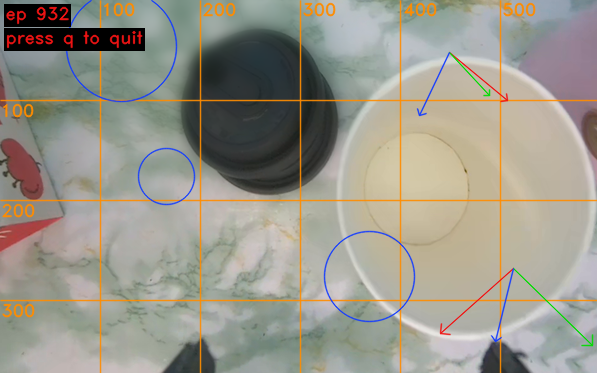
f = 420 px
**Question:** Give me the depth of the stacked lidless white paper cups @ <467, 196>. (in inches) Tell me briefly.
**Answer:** The stacked lidless white paper cups @ <467, 196> sits about 9.5 inches away.

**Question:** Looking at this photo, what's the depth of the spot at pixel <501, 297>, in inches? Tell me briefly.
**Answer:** 6.2 inches, roughly.

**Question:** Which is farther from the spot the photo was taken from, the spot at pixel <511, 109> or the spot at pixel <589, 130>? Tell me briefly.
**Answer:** That would be the spot at pixel <589, 130>.

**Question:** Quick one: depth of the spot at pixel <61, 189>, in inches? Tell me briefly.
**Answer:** Roughly 12.1 inches from the viewpoint.

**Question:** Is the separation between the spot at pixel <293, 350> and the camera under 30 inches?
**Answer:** Yep

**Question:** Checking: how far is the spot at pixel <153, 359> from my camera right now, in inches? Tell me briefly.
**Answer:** Looks like 11.9 inches.

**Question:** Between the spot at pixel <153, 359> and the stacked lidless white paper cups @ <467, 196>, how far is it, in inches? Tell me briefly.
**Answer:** About 8.8 inches.

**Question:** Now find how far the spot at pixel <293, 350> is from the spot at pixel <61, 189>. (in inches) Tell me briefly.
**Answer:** 7.3 inches or so.

